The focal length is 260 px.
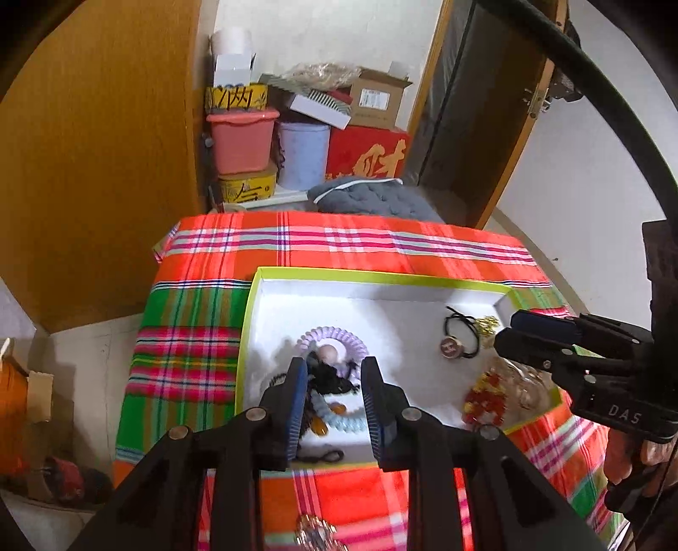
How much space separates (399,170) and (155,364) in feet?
4.060

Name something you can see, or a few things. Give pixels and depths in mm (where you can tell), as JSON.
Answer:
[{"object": "red bead bracelet", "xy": [484, 399]}, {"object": "plaid cloth", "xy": [339, 241], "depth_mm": 298}, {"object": "grey cushion", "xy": [372, 196], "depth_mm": 821}, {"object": "pink bead", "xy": [327, 353], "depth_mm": 171}, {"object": "round charm", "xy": [451, 347], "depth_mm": 214}, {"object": "purple coil tie", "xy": [340, 336]}]

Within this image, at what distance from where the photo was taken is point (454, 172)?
175.5cm

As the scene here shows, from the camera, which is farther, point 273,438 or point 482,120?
point 482,120

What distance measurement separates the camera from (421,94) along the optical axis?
0.942 metres

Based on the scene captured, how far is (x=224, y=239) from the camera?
272 millimetres

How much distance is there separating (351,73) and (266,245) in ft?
2.609

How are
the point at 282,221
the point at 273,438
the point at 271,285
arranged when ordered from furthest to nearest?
1. the point at 282,221
2. the point at 271,285
3. the point at 273,438

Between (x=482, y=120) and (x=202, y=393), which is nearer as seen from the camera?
(x=202, y=393)

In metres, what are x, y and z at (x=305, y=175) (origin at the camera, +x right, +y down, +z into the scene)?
(-0.111, -0.439, 0.878)

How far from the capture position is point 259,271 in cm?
20.7

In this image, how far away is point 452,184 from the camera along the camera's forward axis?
72.78 inches

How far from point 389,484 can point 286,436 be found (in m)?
0.121

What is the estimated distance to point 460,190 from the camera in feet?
5.941

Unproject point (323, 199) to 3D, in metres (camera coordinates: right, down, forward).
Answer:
(-0.040, -0.323, 0.836)

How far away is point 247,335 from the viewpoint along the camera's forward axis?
174 millimetres

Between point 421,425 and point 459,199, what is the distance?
2148 mm

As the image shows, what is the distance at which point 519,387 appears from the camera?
0.184m
